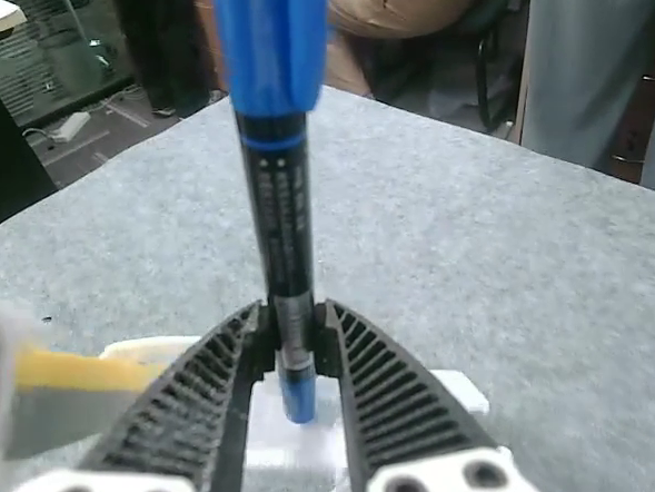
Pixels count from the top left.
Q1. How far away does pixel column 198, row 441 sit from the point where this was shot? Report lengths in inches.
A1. Relative to the camera, pixel column 198, row 441 sits at a depth of 3.5 inches.

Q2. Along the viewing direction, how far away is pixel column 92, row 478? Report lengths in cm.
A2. The range from the camera to pixel column 92, row 478 is 7.9 centimeters.

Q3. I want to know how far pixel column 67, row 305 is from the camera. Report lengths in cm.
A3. The z-distance from the camera to pixel column 67, row 305 is 41.5 centimeters.

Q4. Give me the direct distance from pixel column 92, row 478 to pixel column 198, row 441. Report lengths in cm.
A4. A straight line from pixel column 92, row 478 to pixel column 198, row 441 would be 1.7 centimeters long.

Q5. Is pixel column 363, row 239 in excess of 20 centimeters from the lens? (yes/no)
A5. yes

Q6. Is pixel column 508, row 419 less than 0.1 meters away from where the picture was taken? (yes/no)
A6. no

